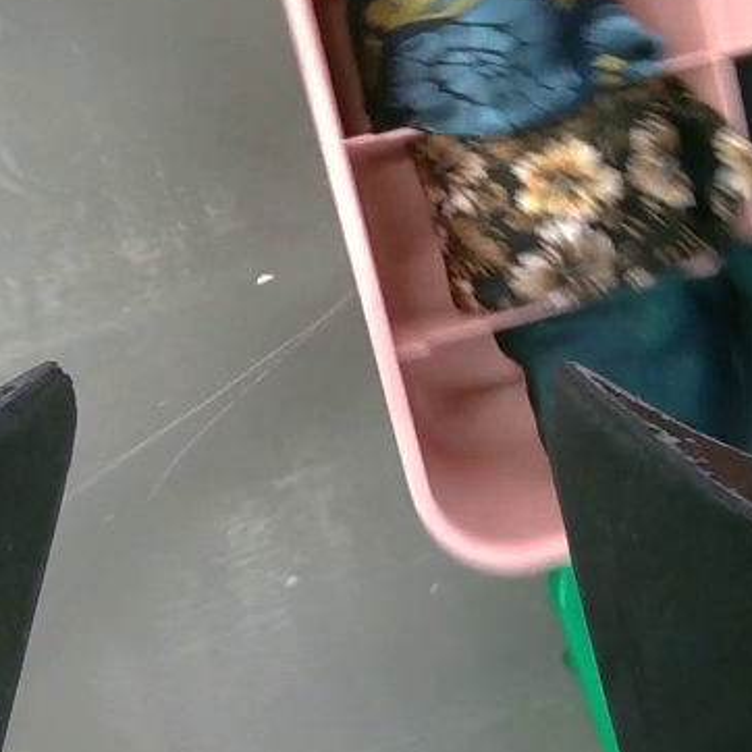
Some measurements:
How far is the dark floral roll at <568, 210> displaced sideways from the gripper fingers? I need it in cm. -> Right by 7.2 cm.
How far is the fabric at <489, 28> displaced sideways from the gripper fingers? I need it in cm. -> Right by 4.7 cm.
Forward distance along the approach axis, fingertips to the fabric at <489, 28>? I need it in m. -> 0.110 m.
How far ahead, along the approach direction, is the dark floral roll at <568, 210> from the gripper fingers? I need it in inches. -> 3.3 in.
